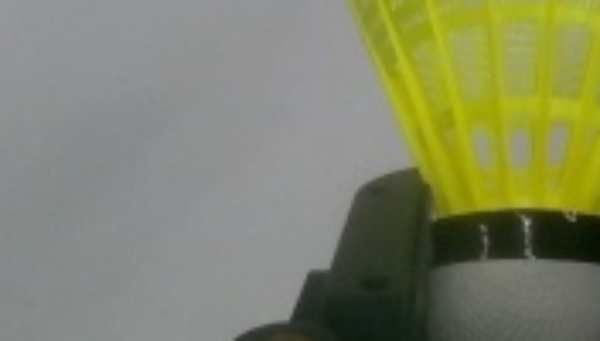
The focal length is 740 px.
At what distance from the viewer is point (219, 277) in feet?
0.83

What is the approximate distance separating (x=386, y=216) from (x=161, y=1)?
0.22 metres

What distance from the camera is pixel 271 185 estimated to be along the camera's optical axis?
0.27 meters

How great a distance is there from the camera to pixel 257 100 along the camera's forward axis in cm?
28.1

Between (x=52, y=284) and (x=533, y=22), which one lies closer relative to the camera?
(x=533, y=22)

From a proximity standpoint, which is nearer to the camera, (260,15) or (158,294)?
(158,294)

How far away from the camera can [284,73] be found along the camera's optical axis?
0.29 meters

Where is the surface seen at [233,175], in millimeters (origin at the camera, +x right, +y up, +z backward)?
(-22, -2, -268)

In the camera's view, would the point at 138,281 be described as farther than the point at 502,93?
Yes

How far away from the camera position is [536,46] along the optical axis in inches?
3.48

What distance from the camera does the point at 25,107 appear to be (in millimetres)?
273

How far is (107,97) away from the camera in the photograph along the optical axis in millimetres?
277

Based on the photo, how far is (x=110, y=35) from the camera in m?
0.29

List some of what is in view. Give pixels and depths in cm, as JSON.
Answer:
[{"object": "yellow skirt", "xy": [516, 18], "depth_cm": 8.8}]

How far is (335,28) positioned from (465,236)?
0.715 ft

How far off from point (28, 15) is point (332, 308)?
24.3 cm

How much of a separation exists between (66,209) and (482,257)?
7.75 inches

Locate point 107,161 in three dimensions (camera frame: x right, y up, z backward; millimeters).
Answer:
(-63, 3, -267)
